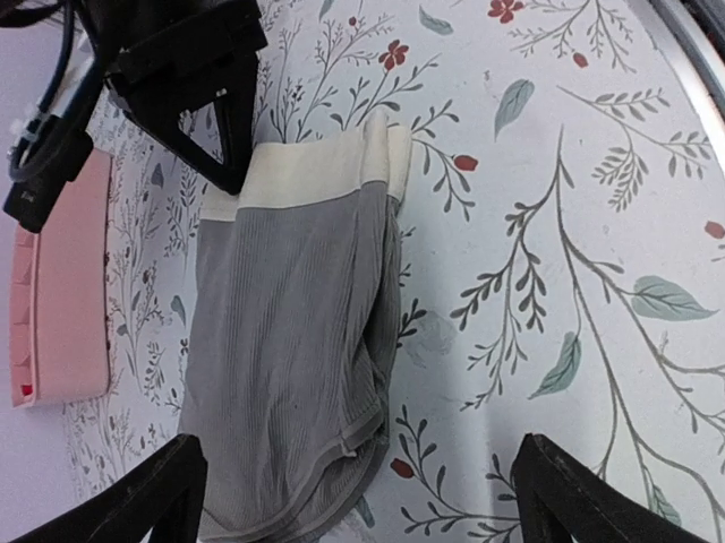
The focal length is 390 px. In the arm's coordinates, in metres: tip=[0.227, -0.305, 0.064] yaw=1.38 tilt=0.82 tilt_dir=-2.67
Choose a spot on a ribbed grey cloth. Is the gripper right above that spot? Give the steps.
Ribbed grey cloth: at (298, 313)
Where the gripper would land: (444, 417)
Gap right in the picture ≈ -0.068 m
Gap up in the picture ≈ 0.044 m
Picture right, in the arm's axes = (cos(yaw), sin(yaw)) = (cos(1.38), sin(1.38)) = (0.190, 0.982)
Picture up, in the arm's axes = (-sin(yaw), cos(yaw)) = (-0.982, 0.190)
Move = gap right × picture right + gap up × picture up = -0.068 × (0.190, 0.982) + 0.044 × (-0.982, 0.190) = (-0.056, -0.058) m
Goal = tip + move = (0.227, -0.305) + (-0.056, -0.058) = (0.171, -0.363) m
Length of the move = √((-0.056)² + (-0.058)²) = 0.081 m
Lined up (within 0.02 m)? 0.081 ≥ 0.02, so no
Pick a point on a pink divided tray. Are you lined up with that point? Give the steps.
Pink divided tray: at (59, 353)
Where the gripper would land: (444, 417)
Gap right in the picture ≈ -0.328 m
Gap up in the picture ≈ 0.003 m
Picture right, in the arm's axes = (cos(yaw), sin(yaw)) = (cos(1.38), sin(1.38)) = (0.190, 0.982)
Picture up, in the arm's axes = (-sin(yaw), cos(yaw)) = (-0.982, 0.190)
Move = gap right × picture right + gap up × picture up = -0.328 × (0.190, 0.982) + 0.003 × (-0.982, 0.190) = (-0.065, -0.322) m
Goal = tip + move = (0.227, -0.305) + (-0.065, -0.322) = (0.162, -0.627) m
Length of the move = √((-0.065)² + (-0.322)²) = 0.328 m
Lined up (within 0.02 m)? 0.328 ≥ 0.02, so no
